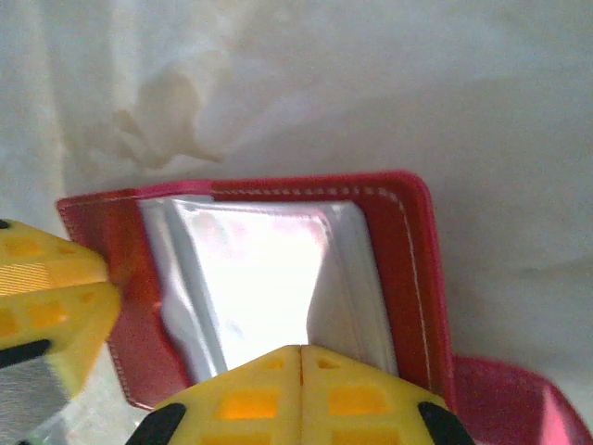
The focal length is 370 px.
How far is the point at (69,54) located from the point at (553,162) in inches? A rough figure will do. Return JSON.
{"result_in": 6}

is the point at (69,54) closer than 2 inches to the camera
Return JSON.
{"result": false}

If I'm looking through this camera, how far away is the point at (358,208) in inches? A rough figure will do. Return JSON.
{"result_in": 3}

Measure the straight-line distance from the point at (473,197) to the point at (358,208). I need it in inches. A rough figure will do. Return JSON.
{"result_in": 1}

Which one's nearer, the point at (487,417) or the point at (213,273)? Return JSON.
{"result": "point at (487,417)"}

